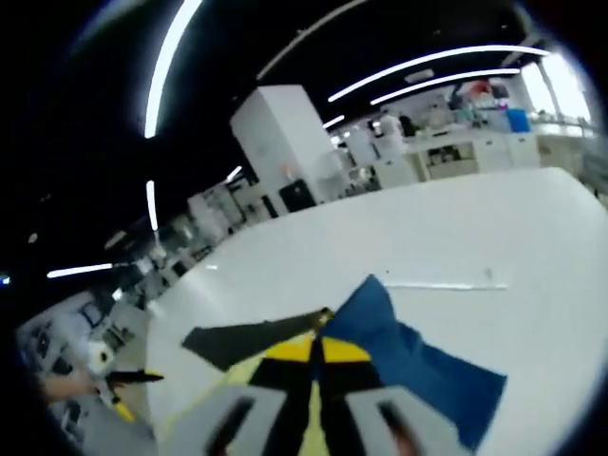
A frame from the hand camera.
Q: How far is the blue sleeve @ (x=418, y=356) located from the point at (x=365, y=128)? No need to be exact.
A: 2.4 meters
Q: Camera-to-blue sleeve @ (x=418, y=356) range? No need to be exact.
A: 0.2 meters
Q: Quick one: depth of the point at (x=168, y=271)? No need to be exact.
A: 4.5 meters
